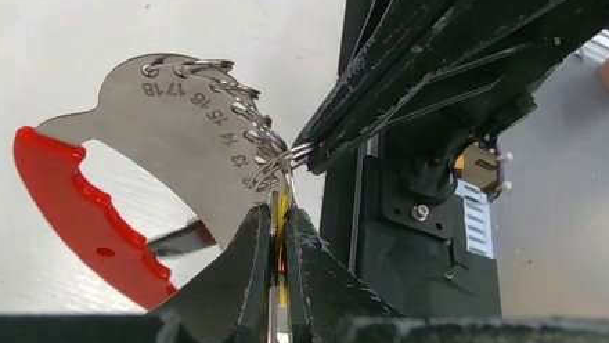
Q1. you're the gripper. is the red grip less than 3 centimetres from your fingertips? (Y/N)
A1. N

